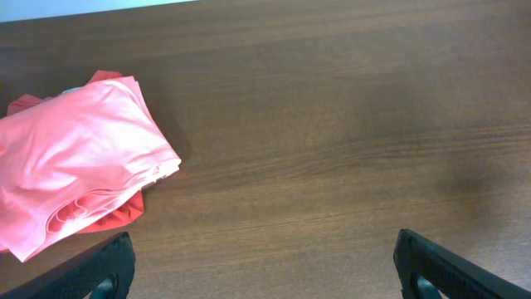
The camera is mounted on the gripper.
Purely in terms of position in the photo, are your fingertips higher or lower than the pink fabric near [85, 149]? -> lower
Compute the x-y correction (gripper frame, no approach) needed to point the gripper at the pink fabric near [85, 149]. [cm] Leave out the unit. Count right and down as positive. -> (-22.1, 7.1)
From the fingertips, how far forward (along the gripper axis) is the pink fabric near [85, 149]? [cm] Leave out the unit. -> 22.3
